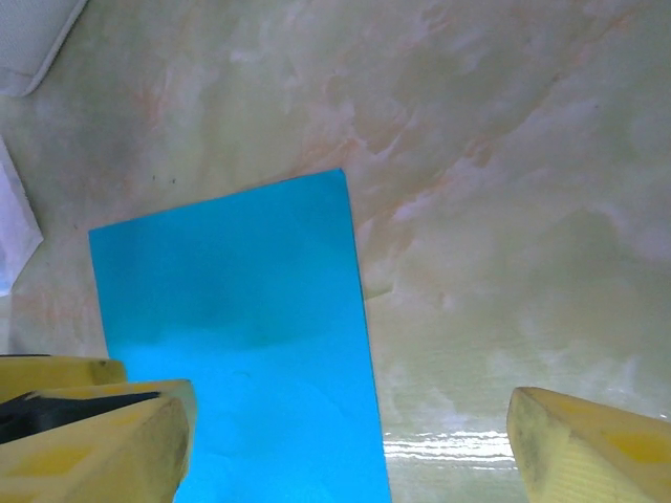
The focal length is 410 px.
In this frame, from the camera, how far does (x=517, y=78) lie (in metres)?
0.129

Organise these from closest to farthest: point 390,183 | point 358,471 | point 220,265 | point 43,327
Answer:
point 390,183
point 358,471
point 220,265
point 43,327

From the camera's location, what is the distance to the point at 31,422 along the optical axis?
0.376 feet

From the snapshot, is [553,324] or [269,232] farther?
[269,232]

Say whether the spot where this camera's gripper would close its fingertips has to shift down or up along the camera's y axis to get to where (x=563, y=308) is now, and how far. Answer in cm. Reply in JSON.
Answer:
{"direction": "up", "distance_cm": 1.8}

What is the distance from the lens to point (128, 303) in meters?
0.252

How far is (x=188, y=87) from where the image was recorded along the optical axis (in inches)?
8.07

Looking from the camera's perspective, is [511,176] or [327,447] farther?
[327,447]

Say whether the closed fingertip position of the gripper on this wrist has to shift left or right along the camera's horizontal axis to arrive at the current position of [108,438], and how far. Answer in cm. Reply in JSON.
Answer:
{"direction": "left", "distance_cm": 4.3}

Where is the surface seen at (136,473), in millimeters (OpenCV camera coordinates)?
(-37, 41, 74)

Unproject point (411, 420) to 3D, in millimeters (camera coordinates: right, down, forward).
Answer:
(29, 67, 161)

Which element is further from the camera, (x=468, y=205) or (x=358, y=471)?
(x=358, y=471)

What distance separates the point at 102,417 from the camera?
3.16 inches

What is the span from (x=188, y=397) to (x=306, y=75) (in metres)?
0.140

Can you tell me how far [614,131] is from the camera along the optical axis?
0.118 meters

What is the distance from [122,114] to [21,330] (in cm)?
22.3

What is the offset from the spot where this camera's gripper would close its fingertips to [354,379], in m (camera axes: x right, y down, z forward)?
(0.005, 0.018, 0.080)

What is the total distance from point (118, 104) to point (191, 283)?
0.378 feet

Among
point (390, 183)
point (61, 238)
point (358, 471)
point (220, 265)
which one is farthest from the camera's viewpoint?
point (61, 238)

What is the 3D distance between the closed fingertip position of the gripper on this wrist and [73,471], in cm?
5.2

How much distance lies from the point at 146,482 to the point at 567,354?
0.123 meters

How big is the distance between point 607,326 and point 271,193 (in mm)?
138

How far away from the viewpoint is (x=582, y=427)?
0.233 ft

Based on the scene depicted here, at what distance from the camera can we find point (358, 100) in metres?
0.158

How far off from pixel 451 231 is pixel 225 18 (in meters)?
0.143

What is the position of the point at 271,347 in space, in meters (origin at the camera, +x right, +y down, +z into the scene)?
(-0.032, 0.045, 0.195)

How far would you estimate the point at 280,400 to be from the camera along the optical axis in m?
0.195
